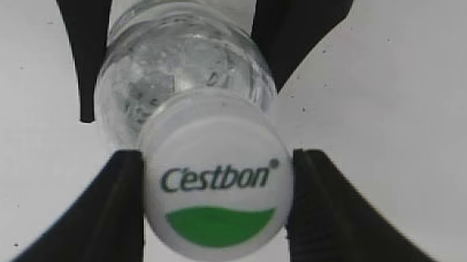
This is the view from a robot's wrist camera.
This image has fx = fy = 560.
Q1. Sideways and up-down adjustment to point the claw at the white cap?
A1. 0 mm left, then 15 mm up.

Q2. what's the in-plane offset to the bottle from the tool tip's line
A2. 2 mm left, then 12 mm up.

